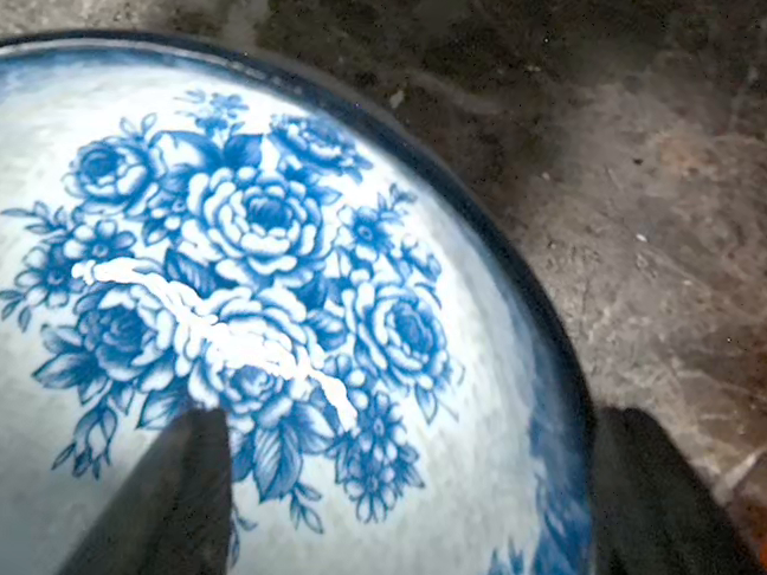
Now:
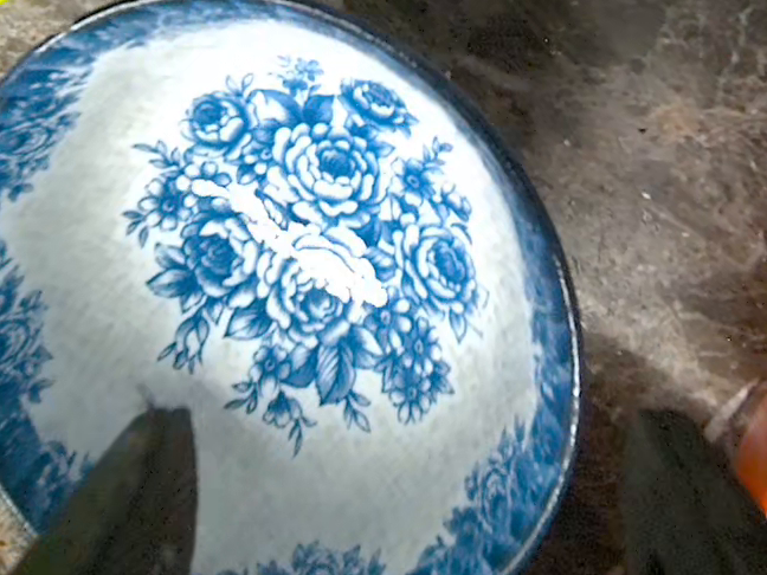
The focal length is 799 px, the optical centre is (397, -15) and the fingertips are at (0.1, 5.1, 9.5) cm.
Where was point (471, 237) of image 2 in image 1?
[440, 300]
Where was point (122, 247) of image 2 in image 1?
out of view
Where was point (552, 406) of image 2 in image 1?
[560, 541]
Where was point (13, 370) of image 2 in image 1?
out of view
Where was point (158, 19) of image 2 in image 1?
[7, 76]
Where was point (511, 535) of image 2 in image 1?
out of view
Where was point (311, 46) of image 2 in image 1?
[225, 85]
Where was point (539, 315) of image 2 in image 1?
[538, 419]
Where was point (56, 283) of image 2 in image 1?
out of view
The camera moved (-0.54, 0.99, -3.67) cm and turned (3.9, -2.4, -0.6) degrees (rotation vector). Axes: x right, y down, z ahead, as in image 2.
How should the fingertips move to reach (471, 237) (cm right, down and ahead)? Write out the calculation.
Same point in image 1: (440, 300)
Lens distortion: small
Without the rotation = (440, 300) rotated by (-3.9, 2.4, 0.6) degrees = (472, 366)
Disparity in y = 366 - 237 = 129 px
Pixels from centre = 366 - (-15) = 381 px
Depth = (focal length * move down - pixels from centre * move ahead) / disparity = (799 * 0.99 - 381 * (-3.67)) / 129 = (791.01 - (-1398.27)) / 129 = 2189.28 / 129 = 17.0 cm
Right of the camera ~ 1.6 cm
Down from the camera ~ 5.0 cm
From the fingertips = (right, down, depth) - fingertips = (1.6, 5.0, 17.0) - (0.1, 5.1, 9.5) = (1.5, -0.1, 7.5) cm
If I closed now, would that point be between the fingertips? no
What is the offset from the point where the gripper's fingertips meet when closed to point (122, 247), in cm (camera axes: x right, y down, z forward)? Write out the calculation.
Same point in image 1: out of view, so can't triangulate
Estimated depth ~ 17.5 cm
Right of the camera ~ -6.0 cm
Down from the camera ~ 5.4 cm
From the fingertips = (right, down, depth) - fingertips = (-6.0, 5.4, 17.5) - (0.1, 5.1, 9.5) = (-6.1, 0.3, 8.0) cm
If I closed now, would that point be between the fingertips? no
